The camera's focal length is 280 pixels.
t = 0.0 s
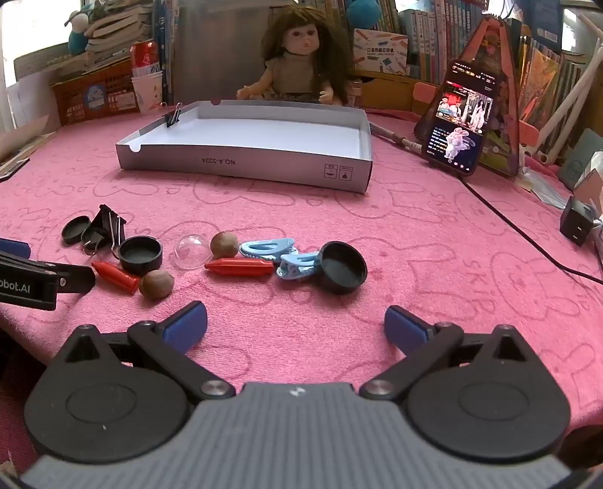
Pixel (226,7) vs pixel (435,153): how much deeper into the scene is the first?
0.126 metres more distance.

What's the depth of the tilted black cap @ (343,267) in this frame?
0.177 metres, roughly.

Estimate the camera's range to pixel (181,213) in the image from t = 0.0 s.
It's about 0.232 metres away.

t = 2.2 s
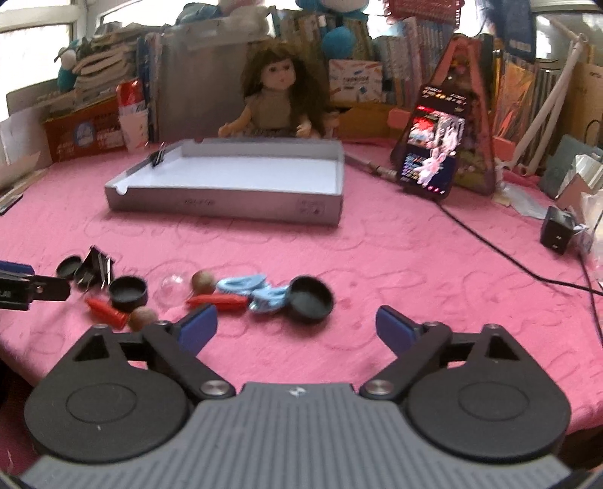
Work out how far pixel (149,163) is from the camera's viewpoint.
0.402 metres.

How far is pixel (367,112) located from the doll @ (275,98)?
roughly 0.208 metres

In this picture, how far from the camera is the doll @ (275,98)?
0.499 metres.

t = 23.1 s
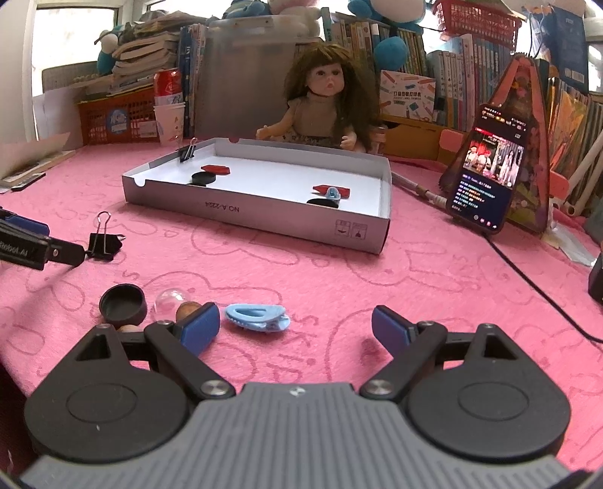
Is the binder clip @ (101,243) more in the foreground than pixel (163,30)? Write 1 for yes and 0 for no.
1

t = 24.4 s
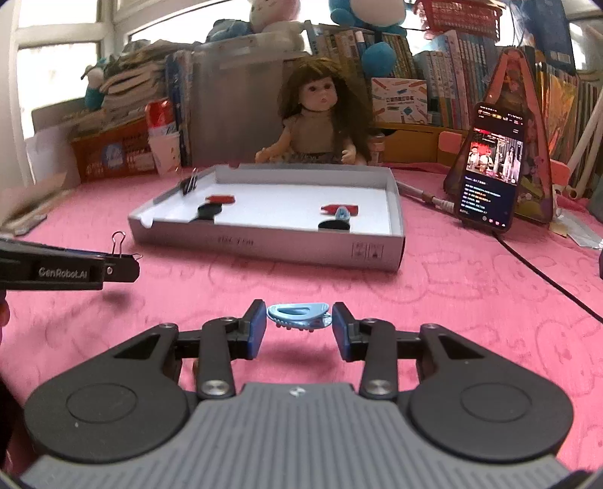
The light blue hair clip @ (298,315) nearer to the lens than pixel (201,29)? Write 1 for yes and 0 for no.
1

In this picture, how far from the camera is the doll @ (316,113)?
0.470 metres or so.

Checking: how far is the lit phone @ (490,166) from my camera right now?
About 0.284 metres from the camera.

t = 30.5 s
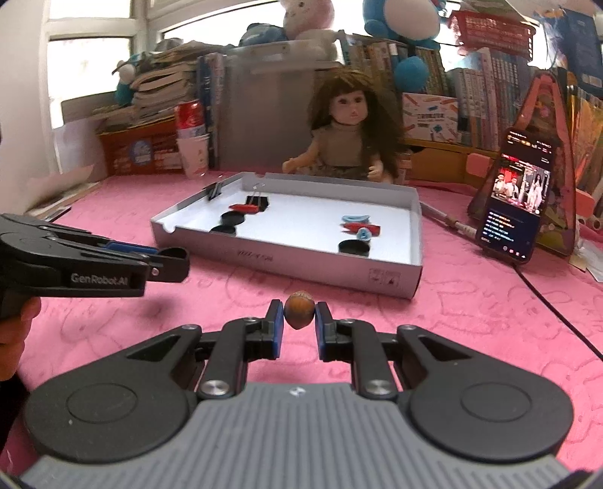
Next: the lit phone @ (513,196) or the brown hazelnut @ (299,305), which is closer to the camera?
The nearer one is the brown hazelnut.

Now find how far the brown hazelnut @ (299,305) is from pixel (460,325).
0.153 metres

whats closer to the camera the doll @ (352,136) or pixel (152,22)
The doll @ (352,136).

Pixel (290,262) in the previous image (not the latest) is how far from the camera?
0.259 metres or so.

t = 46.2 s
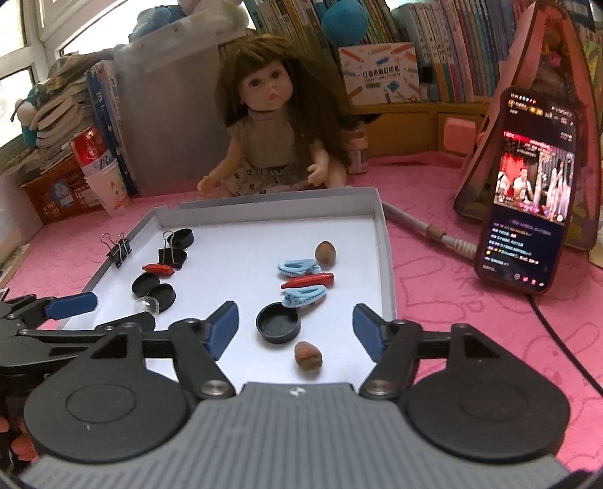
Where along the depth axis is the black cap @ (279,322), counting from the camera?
Maybe 0.212 metres.

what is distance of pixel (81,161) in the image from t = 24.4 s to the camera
Its depth is about 0.674 metres.

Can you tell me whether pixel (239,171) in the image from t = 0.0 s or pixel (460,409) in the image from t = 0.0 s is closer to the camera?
Going with pixel (460,409) in the image from t = 0.0 s.

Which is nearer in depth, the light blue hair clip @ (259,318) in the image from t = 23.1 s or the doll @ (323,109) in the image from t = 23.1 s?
I'd say the light blue hair clip.

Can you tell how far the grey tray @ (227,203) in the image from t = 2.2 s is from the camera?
0.289 metres.

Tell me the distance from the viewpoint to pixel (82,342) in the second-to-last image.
Around 0.178 metres.

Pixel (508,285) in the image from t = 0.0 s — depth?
It's about 0.180 metres away.

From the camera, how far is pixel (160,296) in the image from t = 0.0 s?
0.159 metres.

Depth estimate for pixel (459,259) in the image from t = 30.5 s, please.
That's 0.284 metres.

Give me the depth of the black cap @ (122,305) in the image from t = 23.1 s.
Close to 0.158 metres.

